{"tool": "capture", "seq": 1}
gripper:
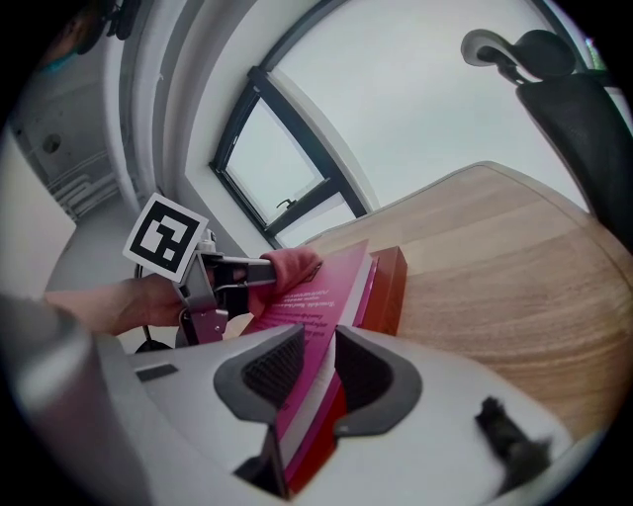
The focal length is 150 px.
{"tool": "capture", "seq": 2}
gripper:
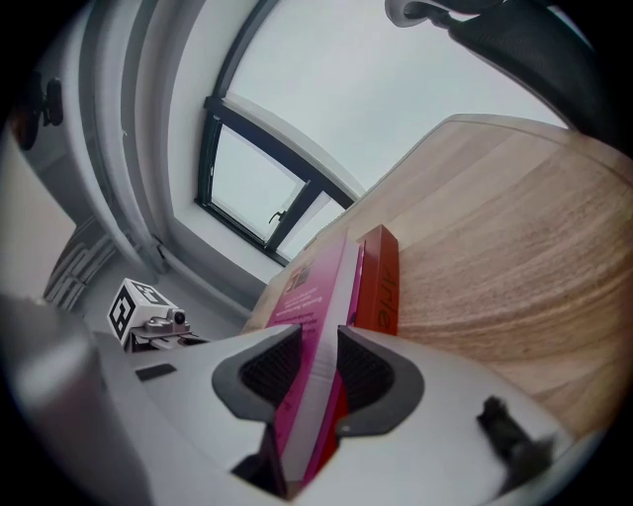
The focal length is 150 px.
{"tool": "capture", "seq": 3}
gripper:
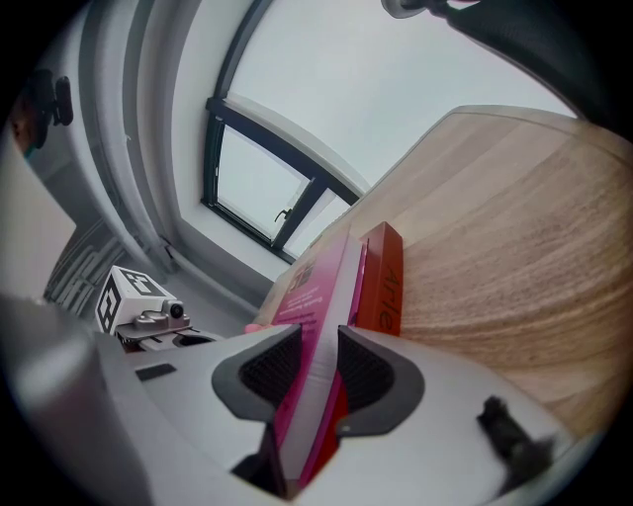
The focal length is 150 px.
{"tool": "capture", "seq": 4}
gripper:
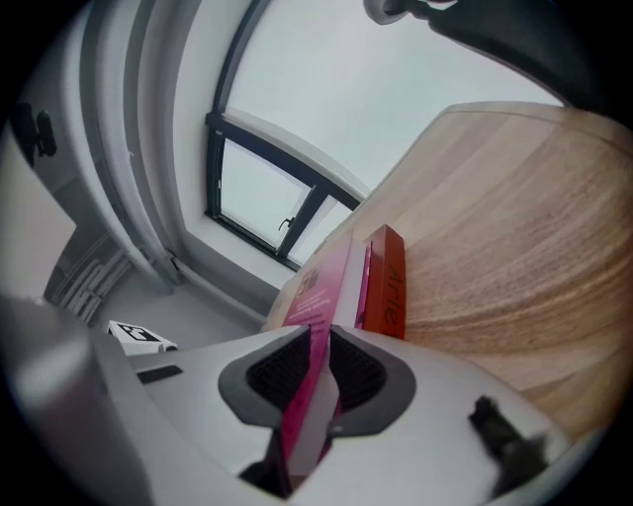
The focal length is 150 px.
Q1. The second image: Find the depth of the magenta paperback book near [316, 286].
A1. 15.8 centimetres.

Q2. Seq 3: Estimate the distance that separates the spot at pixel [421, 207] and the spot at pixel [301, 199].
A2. 89.2 centimetres.

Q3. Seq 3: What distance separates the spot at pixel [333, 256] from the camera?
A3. 16.3 centimetres.

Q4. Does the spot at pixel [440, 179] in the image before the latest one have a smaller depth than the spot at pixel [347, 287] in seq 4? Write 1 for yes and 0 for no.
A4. 0

